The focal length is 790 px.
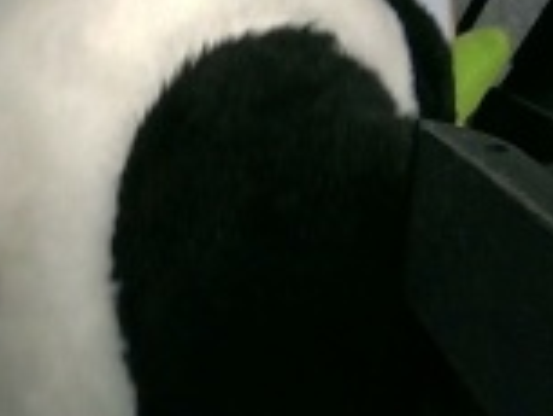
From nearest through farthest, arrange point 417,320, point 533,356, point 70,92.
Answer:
point 533,356 < point 417,320 < point 70,92

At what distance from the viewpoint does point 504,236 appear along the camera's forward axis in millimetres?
87

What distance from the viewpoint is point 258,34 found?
0.436ft

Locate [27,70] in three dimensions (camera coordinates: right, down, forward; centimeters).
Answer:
(-4.3, -2.4, 12.9)

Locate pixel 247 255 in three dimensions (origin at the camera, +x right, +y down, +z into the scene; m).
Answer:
(-0.005, 0.007, 0.127)

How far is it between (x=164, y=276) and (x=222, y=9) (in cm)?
4.7

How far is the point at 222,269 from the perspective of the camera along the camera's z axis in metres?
0.127

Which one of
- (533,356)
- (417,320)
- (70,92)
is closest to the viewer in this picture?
(533,356)

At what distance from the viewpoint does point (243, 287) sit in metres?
0.127

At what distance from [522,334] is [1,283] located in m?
0.081

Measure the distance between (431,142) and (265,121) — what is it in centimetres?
3.5

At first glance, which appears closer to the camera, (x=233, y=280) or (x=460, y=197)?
(x=460, y=197)

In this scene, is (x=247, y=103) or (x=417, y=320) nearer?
(x=417, y=320)

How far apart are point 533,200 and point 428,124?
0.93 inches

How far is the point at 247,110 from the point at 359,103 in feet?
0.060

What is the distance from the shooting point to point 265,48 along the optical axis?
0.132 meters

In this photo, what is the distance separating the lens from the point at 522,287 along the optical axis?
84 millimetres

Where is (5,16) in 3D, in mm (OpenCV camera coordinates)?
(-49, -34, 133)

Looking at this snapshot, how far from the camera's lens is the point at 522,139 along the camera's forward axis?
1.819ft

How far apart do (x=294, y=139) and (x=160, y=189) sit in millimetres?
23

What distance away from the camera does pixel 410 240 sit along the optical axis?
4.24 inches

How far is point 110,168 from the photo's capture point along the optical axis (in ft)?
0.422
